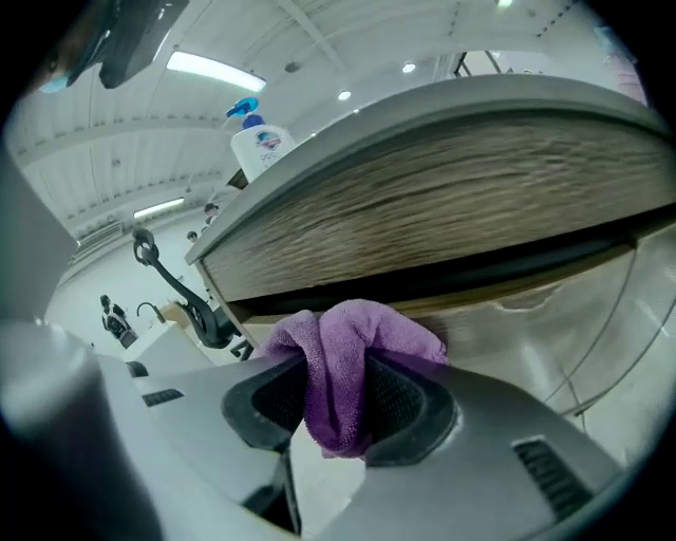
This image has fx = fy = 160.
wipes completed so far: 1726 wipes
depth from camera for the spray bottle at (258, 140)
Roughly is fine.
0.15 meters.
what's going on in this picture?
a gripper is holding a folded purple cloth next to a wood-grain counter in a bright white room.
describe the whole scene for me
a fisheye view shows a gray gripper with black pads pinching a purple cloth in front of a wood-grain panel with a pale top edge. a white pump bottle with a blue top stands on the surface above it. behind that is a big white room with lights on the ceiling and a few people in the distance.
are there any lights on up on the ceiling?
yes, several
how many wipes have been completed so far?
1726 wipes
